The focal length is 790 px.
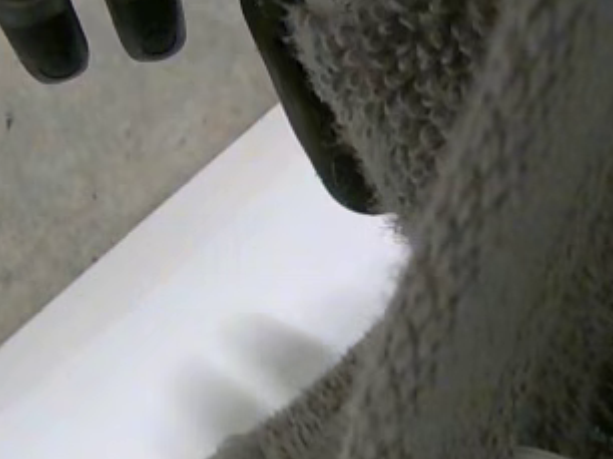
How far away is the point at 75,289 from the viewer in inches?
20.25

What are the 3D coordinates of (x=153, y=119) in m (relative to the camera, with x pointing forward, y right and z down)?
(0.549, -0.102, -0.073)

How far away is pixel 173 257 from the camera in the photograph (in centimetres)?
44.4

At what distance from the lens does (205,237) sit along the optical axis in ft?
1.43

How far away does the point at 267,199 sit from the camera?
428 millimetres

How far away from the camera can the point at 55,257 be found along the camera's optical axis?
530mm

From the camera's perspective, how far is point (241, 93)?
571mm

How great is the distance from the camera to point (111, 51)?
0.53m

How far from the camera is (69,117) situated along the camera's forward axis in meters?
0.53

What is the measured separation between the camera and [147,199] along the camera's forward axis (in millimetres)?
550

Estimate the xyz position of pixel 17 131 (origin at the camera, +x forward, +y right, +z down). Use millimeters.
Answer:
(516, -179, -60)

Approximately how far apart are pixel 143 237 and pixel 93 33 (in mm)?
136

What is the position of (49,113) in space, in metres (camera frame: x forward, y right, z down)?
(0.523, -0.162, -0.073)
